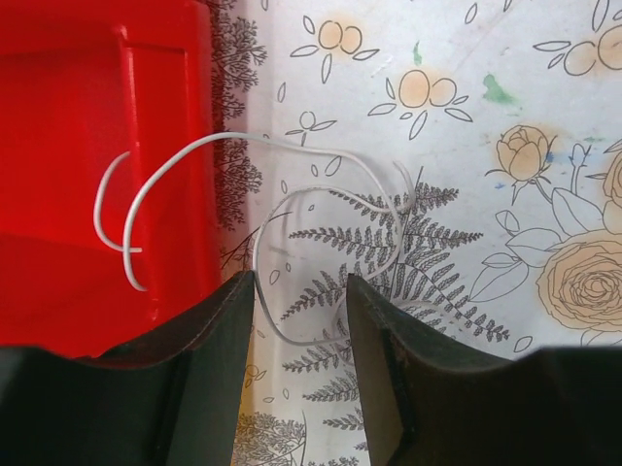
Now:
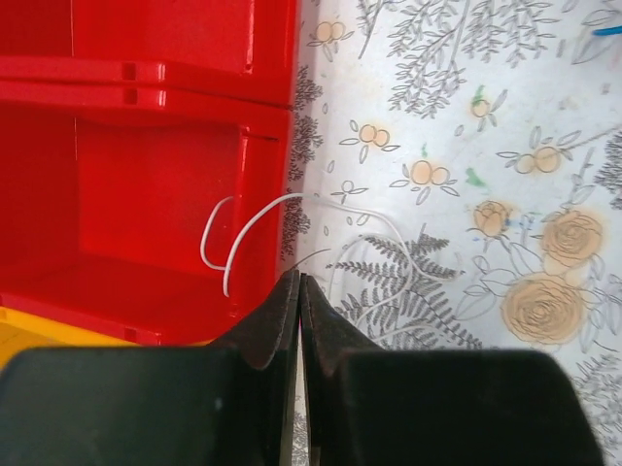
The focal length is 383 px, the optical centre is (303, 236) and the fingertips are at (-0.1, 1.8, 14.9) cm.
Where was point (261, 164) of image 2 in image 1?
[162, 91]
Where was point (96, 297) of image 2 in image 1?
out of view
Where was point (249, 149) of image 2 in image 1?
[138, 68]
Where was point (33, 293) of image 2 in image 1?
out of view
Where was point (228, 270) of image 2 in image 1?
[129, 252]
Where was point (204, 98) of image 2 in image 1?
out of view
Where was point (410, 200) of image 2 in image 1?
[399, 133]
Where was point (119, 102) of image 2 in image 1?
out of view
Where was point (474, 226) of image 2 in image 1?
[497, 167]
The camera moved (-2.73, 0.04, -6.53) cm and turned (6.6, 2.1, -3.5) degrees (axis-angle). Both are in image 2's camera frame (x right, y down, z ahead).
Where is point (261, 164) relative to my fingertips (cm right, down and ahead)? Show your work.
Same point in image 1: (162, 91)
Lens distortion: small
Corrected for the turn = (162, 91) rotated by (-6.6, -2.1, 3.5) degrees = (159, 130)
Disparity in x = 159 - 261 = -102 px
Pixels from centre = 159 - 303 = -144 px
Depth = (focal length * move right - pixels from centre * move ahead) / disparity = (383 * (-2.73) - (-144) * (-6.53)) / (-102) = (-1045.59 - 940.32) / (-102) = -1985.91 / (-102) = 19.5 cm
Right of the camera = (x - centre x) * depth / focal length = (261 - 303) * 19.5 / 383 = -2.1 cm
Down from the camera = (y - centre y) * depth / focal length = (164 - 236) * 19.5 / 383 = -3.7 cm
From the fingertips = (right, down, depth) - fingertips = (-2.1, -3.7, 19.5) - (-0.1, 1.8, 14.9) = (-2.0, -5.5, 4.6) cm
Would the fingertips close on that exact spot? no
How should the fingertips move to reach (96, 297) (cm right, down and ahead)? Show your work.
Same point in image 1: out of view, so can't triangulate
Depth by eye ≈ 21.0 cm
Right of the camera ≈ -11.5 cm
Down from the camera ≈ 3.4 cm
From the fingertips = (right, down, depth) - fingertips = (-11.5, 3.4, 21.0) - (-0.1, 1.8, 14.9) = (-11.4, 1.6, 6.1) cm
Would the fingertips close on that exact spot? no
